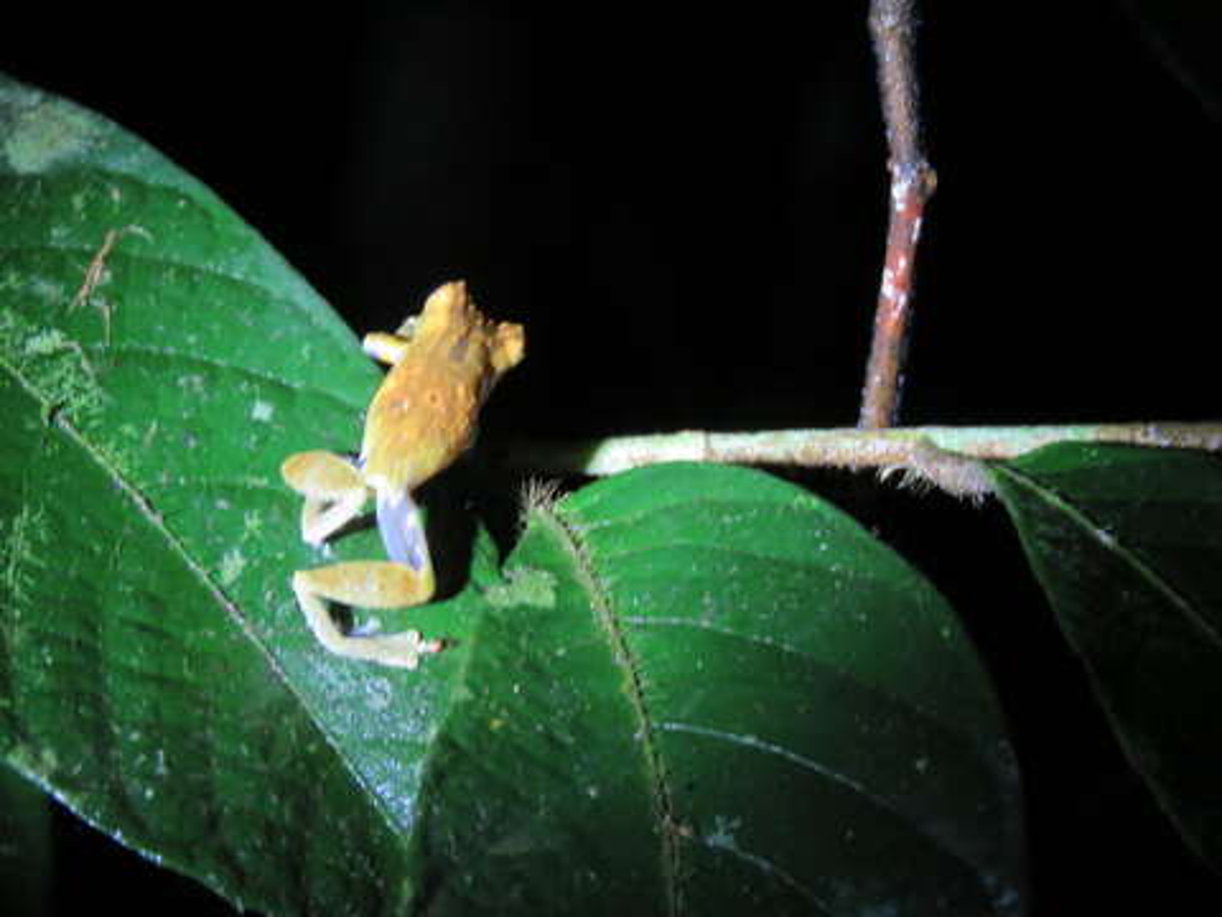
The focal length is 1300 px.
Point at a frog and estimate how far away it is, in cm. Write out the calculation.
Location: (398, 469)
Edges: (332, 648), (464, 286)
Apparent size = sqrt((464 - 332)**2 + (648 - 286)**2) = 385 px
True size ~ 3.7 cm
Depth = focal length * true size / apparent size = 1300 * 3.7 / 385 = 12.5 cm
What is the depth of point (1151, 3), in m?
0.078
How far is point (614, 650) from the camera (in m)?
0.093
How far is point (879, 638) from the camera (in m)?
0.090
